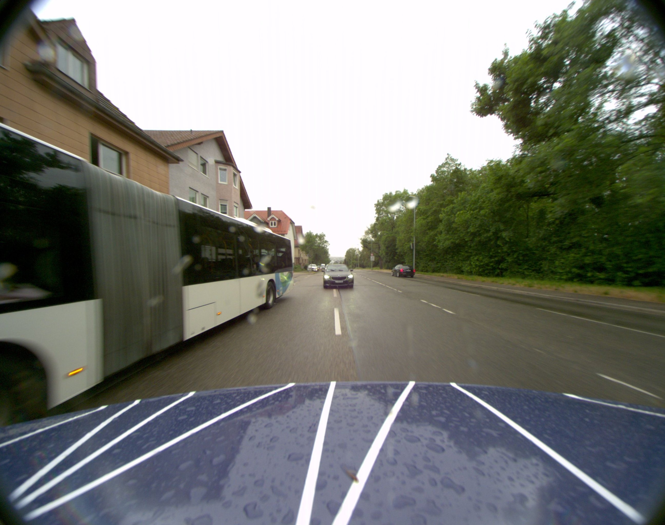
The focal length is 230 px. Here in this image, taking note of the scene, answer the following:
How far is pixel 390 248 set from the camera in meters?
52.5

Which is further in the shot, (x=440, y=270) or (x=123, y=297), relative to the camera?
(x=440, y=270)

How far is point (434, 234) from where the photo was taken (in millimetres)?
27801

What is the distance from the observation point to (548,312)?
8.04 meters

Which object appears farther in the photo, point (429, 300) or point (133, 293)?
point (429, 300)

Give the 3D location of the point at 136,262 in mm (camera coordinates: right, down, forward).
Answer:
(-2686, -35, 3183)

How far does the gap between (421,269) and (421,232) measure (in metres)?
6.63

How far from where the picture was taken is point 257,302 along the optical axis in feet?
23.1

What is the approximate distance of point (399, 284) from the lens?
18059 mm

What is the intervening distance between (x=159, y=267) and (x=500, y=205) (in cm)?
2233

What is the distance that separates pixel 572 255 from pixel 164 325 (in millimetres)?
20316

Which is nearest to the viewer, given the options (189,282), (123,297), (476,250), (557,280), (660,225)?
(123,297)

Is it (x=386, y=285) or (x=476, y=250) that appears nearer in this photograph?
(x=386, y=285)

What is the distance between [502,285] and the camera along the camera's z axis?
16316 mm

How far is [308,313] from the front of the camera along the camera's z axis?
25.6 ft

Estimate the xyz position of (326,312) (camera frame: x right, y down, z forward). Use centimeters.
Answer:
(-25, 159, 780)

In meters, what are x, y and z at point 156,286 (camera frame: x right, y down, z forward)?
(-2.63, 0.32, 3.47)

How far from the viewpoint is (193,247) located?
4.14 m

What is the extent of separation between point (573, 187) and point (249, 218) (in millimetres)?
41234

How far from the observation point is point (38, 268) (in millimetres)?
2152

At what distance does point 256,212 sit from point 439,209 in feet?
114

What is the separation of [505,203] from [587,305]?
39.2ft

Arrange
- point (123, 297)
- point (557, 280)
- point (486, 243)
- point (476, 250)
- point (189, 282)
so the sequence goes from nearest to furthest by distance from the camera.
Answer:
point (123, 297) → point (189, 282) → point (557, 280) → point (486, 243) → point (476, 250)
